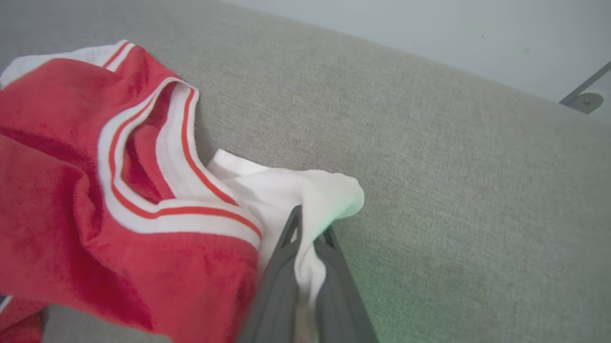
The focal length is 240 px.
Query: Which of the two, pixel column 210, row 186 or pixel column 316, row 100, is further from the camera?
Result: pixel column 316, row 100
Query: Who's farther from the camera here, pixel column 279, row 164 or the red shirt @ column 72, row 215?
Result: pixel column 279, row 164
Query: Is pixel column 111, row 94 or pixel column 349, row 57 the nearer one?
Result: pixel column 111, row 94
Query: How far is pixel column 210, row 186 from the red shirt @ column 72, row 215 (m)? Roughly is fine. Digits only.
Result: 0.07
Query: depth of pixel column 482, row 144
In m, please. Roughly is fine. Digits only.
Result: 0.19
